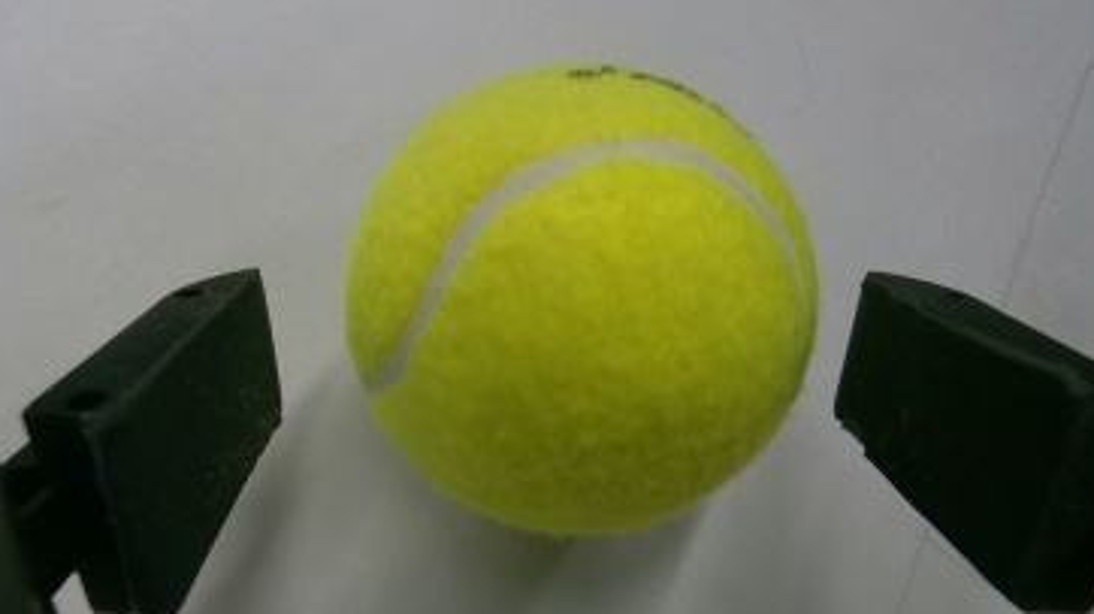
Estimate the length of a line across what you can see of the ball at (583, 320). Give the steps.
Real span ≈ 5.7 cm
Opposite edges: (583, 68), (583, 533)
Span in the image = 533 - 68 = 465 px
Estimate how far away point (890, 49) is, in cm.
19.7
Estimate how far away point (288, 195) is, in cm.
13.3
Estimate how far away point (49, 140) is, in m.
0.127
